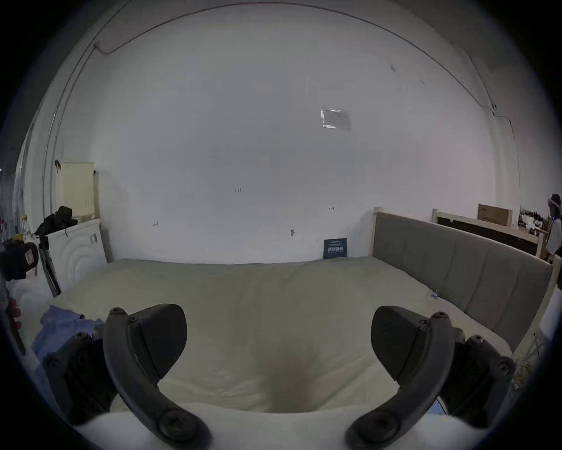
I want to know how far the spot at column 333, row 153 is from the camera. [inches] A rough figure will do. 40 inches.
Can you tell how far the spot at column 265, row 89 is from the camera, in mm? 893 millimeters.
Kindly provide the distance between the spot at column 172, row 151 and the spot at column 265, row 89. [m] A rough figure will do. 0.77 meters.
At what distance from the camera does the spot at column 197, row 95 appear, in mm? 846 millimeters.
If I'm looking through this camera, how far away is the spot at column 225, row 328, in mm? 462 millimeters.
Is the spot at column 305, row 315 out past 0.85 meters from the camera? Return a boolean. False
